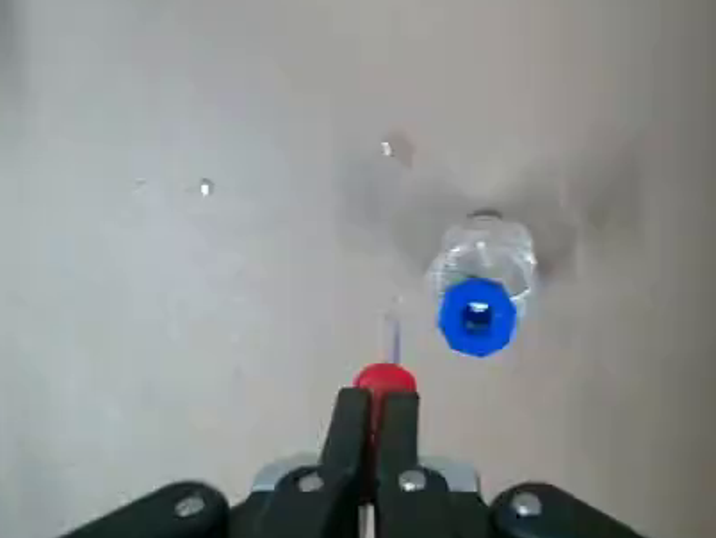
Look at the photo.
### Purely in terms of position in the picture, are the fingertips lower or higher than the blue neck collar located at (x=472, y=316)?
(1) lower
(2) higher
(1) lower

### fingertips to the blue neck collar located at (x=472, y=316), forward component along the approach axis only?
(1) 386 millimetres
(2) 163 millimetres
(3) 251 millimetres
(2) 163 millimetres

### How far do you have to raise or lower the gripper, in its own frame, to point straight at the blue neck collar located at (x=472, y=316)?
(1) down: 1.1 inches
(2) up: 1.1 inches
(1) down: 1.1 inches

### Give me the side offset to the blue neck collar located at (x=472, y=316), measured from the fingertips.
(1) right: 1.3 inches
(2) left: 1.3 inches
(1) right: 1.3 inches

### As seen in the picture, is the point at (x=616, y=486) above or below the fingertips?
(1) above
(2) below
(2) below

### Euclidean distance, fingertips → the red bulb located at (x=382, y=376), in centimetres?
1.1 centimetres

